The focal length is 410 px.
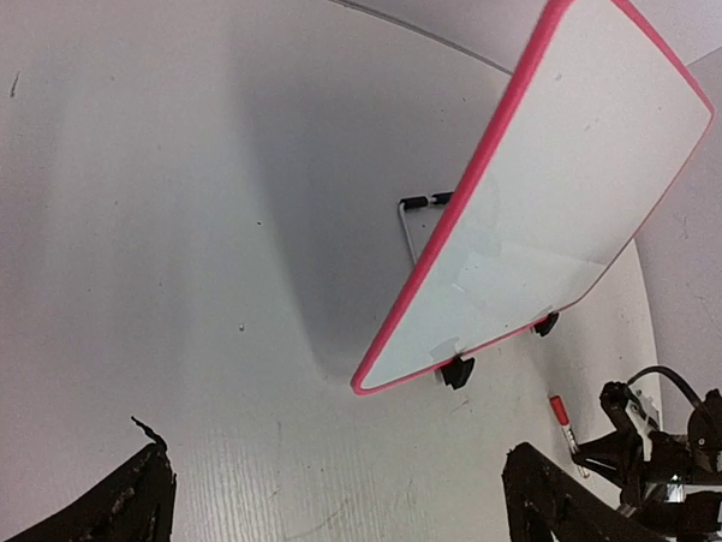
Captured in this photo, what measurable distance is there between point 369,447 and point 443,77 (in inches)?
17.11

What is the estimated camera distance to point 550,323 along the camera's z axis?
417 millimetres

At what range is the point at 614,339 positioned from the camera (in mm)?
551

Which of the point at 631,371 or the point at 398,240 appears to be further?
the point at 631,371

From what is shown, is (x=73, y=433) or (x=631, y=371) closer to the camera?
(x=73, y=433)

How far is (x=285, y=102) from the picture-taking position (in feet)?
1.106

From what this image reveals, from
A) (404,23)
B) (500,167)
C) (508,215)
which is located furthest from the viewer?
(404,23)

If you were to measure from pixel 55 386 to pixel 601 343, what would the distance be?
0.632 m

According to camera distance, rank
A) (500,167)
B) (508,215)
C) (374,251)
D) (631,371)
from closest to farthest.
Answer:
(500,167)
(508,215)
(374,251)
(631,371)

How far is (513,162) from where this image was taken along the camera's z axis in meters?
0.162

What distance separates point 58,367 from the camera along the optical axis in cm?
20.0

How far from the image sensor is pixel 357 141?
14.49 inches

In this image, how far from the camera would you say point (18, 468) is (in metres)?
0.167

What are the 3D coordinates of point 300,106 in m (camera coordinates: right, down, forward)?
(-0.053, -0.148, 0.345)

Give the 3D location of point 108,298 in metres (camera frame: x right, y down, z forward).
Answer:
(-0.161, 0.019, 0.227)

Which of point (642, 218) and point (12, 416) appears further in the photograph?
point (642, 218)

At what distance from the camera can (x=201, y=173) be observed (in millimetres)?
281

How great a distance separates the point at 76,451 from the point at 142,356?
0.078m

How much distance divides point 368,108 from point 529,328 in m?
0.295

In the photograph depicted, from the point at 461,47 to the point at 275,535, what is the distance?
25.63 inches

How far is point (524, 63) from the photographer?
4.92 inches

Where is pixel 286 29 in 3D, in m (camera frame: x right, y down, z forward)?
(-0.074, -0.247, 0.363)

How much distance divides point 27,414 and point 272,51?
362 mm
